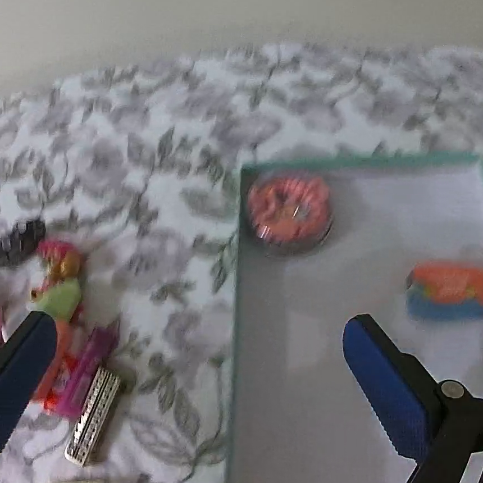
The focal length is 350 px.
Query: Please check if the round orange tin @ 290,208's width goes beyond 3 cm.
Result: Yes.
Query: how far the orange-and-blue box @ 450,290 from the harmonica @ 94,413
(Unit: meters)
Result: 0.269 m.
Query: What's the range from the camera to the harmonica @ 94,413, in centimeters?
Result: 21.4 cm.
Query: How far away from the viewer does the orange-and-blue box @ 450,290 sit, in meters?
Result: 0.190 m.
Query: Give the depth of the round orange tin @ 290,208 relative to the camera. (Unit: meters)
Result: 0.250 m.
